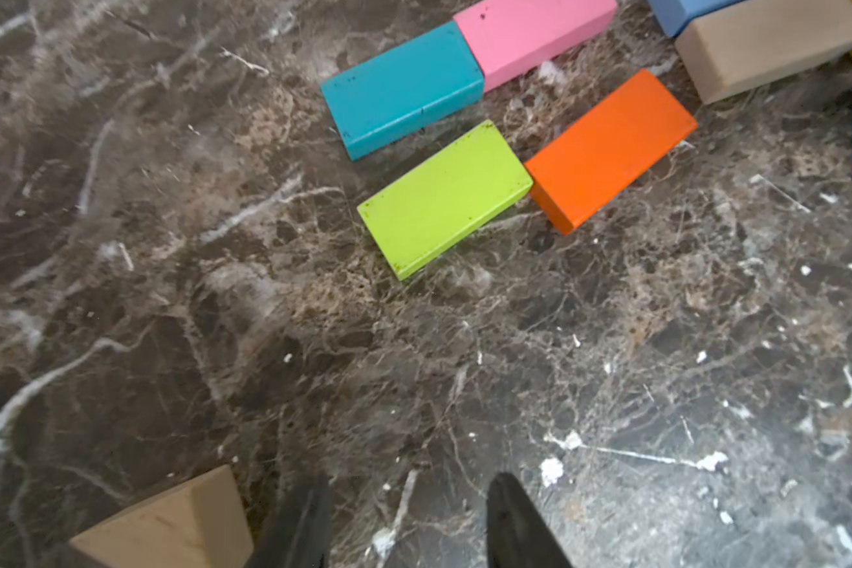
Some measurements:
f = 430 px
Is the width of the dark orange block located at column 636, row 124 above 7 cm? No
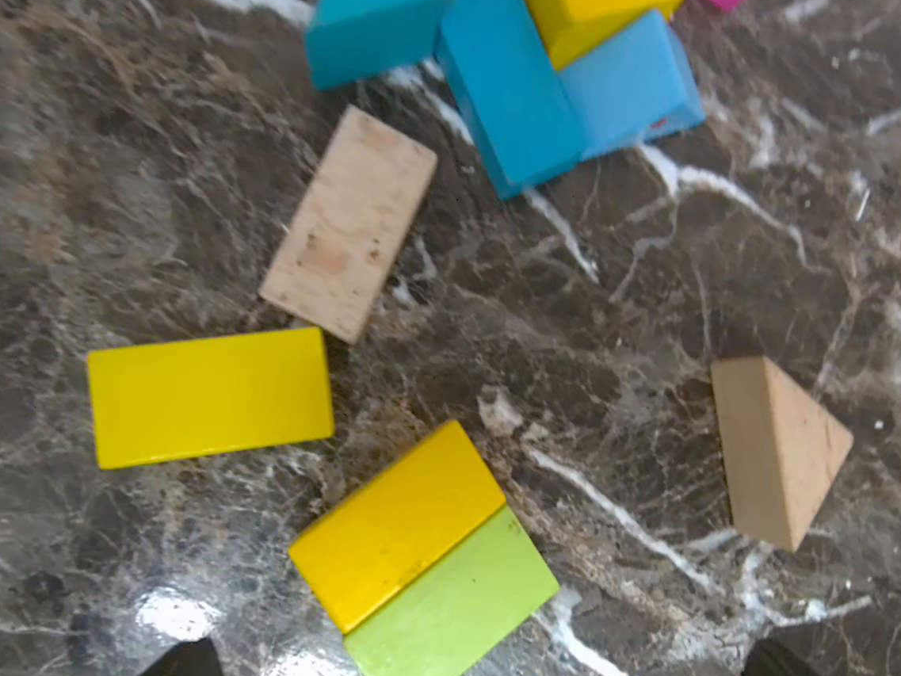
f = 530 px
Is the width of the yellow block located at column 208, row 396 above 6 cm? No
